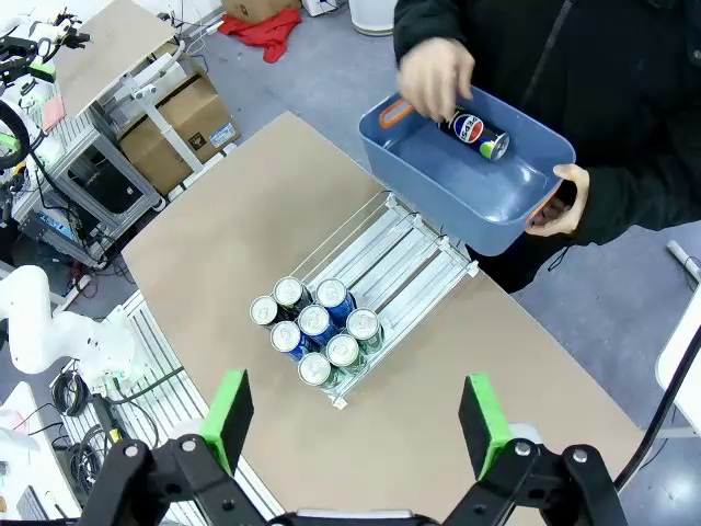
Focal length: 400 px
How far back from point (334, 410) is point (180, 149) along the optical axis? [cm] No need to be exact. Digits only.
116

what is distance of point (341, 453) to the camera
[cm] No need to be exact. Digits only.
67

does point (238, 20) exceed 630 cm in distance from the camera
No

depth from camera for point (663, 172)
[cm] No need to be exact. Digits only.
44

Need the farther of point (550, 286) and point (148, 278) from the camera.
point (550, 286)

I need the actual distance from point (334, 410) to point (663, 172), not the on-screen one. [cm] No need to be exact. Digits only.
70

